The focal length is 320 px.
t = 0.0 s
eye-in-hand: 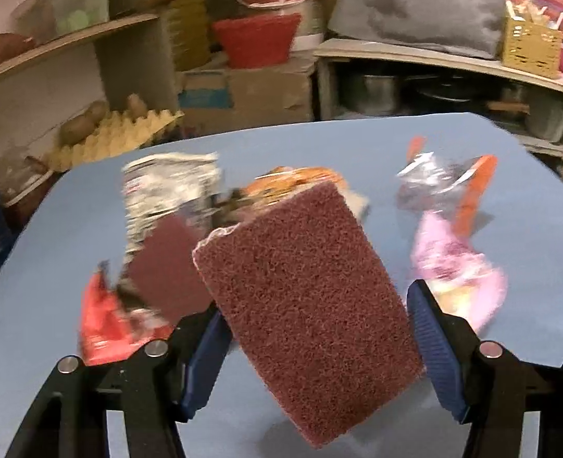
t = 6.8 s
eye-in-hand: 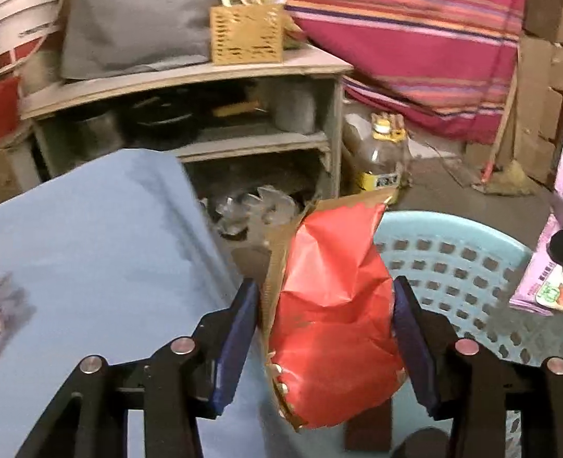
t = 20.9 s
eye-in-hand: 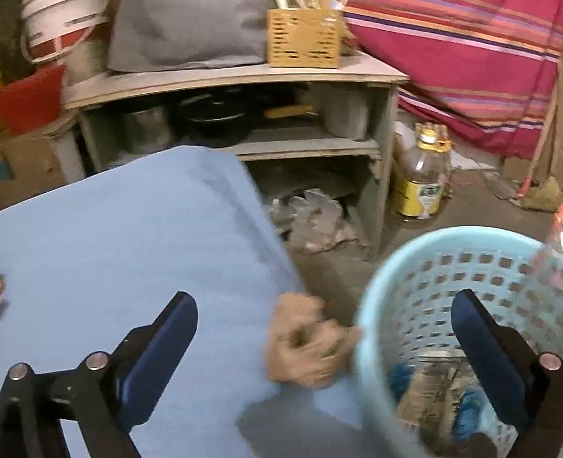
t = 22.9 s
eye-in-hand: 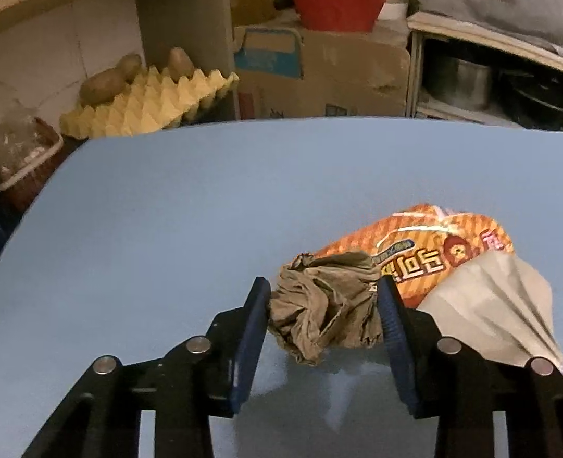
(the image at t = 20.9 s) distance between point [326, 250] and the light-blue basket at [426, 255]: 74.2 centimeters
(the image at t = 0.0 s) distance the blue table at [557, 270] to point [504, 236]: 6.3 centimeters
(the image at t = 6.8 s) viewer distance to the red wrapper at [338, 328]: 10.7 centimeters
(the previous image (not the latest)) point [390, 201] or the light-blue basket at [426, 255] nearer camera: the light-blue basket at [426, 255]
